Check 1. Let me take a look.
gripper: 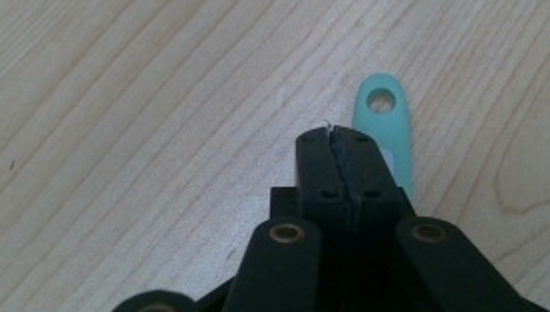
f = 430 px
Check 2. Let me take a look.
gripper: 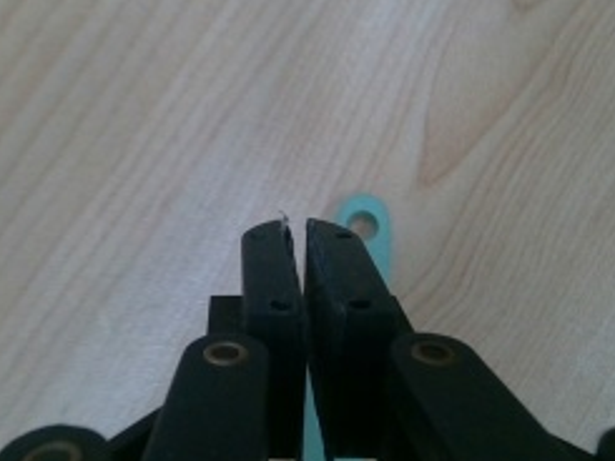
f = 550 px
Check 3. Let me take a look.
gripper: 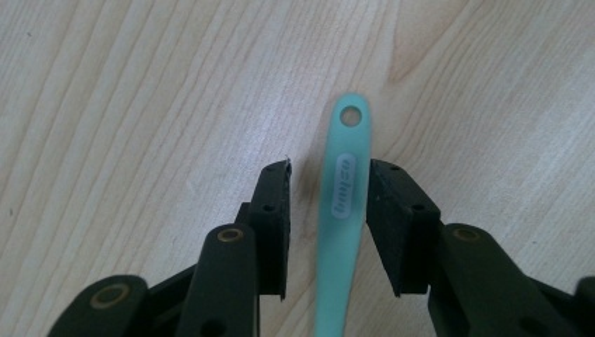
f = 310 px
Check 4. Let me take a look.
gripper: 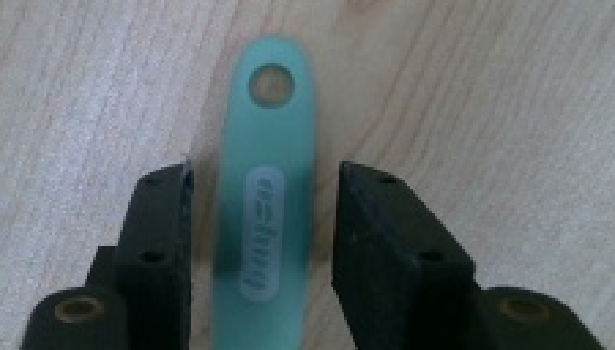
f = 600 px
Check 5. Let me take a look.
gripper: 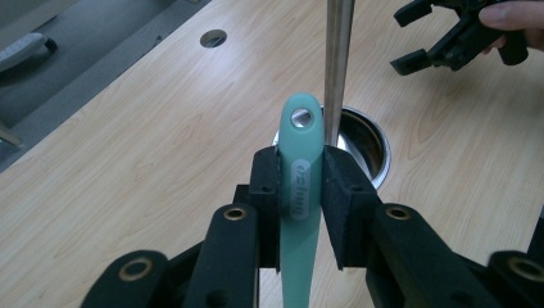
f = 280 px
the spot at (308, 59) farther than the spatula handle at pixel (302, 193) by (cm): 32.5
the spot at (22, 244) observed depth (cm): 34.6
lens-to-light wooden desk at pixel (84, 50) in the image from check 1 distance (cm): 14.6
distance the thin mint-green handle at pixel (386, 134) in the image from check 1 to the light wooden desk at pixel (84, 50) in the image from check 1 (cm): 10.3
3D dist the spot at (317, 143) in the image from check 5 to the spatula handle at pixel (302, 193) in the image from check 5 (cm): 2.2
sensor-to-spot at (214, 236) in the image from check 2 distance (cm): 14.5
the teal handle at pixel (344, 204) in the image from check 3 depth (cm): 11.7
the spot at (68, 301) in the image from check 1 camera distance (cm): 13.1
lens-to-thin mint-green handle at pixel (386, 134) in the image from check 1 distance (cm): 12.1
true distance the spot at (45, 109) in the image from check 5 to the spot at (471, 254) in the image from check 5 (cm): 174.2
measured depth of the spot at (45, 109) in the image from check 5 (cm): 136.6
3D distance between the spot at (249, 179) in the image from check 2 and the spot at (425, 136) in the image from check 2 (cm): 4.8
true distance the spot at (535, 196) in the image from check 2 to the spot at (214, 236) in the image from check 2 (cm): 8.4
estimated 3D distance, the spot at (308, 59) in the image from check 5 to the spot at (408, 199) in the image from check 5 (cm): 25.3
